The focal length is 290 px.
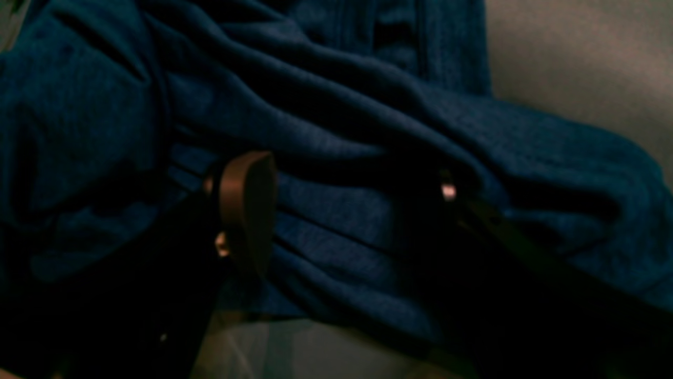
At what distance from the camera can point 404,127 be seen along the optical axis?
94 millimetres

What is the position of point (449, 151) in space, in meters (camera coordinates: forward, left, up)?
(0.091, -0.036, 0.012)

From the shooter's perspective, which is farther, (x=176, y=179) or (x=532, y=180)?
(x=176, y=179)

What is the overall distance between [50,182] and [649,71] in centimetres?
22.2

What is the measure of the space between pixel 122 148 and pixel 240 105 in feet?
0.172

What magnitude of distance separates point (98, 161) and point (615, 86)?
19.5 centimetres

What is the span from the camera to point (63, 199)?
0.119 meters

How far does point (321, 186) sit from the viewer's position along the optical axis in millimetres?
111

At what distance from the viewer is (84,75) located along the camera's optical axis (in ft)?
0.376

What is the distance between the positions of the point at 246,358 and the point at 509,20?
0.578 feet

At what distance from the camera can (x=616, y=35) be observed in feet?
0.307

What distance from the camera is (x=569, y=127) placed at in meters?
0.100

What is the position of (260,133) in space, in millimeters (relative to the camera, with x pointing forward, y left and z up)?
(115, 31, 22)

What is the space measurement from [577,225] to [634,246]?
18 mm

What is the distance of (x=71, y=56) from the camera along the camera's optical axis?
4.51 inches

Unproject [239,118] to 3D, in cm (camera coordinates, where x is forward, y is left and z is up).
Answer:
(12.5, 4.3, 3.1)

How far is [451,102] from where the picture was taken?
95 mm

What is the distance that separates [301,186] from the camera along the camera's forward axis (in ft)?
0.367

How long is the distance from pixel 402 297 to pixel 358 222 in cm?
3.1
